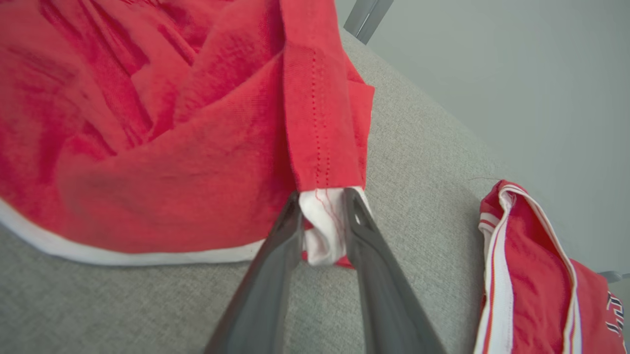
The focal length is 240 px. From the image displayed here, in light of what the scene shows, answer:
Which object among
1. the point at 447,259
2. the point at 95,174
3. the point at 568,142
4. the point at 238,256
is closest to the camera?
the point at 95,174

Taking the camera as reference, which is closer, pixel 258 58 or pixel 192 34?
pixel 258 58

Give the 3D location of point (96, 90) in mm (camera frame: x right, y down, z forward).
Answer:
(-88, -35, 94)

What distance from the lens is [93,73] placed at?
0.323 feet

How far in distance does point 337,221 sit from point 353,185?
16mm

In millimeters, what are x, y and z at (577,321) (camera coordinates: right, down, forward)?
(176, 98, 153)

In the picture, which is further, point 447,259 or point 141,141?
point 447,259

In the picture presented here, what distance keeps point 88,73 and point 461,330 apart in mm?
236

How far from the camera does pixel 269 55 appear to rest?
0.096 meters

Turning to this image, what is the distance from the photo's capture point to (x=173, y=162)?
0.079m

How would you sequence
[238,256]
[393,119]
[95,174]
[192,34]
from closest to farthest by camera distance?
[95,174] → [238,256] → [192,34] → [393,119]

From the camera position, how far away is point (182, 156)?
0.080m

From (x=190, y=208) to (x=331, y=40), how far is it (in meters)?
0.083

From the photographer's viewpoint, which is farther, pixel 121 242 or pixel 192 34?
pixel 192 34

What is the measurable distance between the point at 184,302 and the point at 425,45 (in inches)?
25.30

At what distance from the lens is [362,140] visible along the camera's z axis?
5.53 inches

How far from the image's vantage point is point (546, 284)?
0.160 meters

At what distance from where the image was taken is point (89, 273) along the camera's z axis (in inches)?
3.68

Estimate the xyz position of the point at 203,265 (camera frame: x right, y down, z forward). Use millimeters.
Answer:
(-51, 40, 110)

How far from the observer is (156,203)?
0.084 m

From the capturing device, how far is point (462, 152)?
26.7 cm

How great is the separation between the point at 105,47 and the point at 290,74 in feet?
0.312

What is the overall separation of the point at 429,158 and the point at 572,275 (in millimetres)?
129
